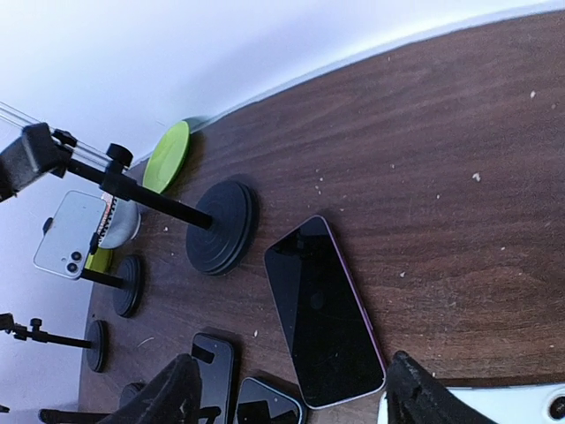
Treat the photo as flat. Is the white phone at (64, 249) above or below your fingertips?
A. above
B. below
A
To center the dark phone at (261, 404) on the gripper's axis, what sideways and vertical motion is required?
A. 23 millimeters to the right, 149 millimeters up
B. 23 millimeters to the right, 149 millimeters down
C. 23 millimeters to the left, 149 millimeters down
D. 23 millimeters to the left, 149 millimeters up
C
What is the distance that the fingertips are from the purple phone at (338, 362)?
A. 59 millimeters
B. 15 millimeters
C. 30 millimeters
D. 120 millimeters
D
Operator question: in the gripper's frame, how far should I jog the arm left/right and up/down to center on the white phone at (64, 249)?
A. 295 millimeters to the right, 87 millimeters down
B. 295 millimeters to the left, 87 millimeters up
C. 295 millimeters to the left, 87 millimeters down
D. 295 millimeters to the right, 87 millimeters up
C
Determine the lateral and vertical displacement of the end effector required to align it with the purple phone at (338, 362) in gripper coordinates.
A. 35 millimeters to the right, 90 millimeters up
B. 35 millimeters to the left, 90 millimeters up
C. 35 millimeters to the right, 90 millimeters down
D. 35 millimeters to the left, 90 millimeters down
C
